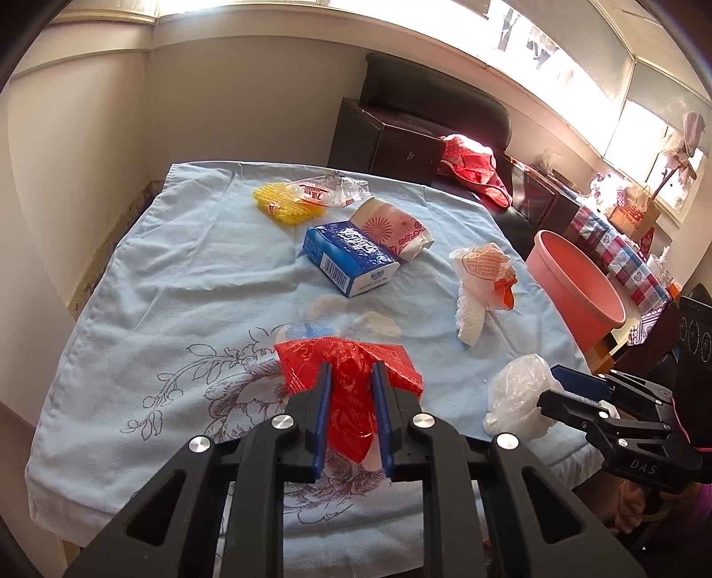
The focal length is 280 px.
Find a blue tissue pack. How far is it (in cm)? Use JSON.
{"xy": [357, 266], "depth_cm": 22.3}
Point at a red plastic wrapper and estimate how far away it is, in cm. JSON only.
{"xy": [352, 420], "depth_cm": 11.6}
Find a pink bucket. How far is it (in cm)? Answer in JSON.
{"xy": [584, 298], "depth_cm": 27.2}
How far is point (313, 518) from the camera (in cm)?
10.1
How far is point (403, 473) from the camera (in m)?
0.064
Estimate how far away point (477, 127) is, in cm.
102.3
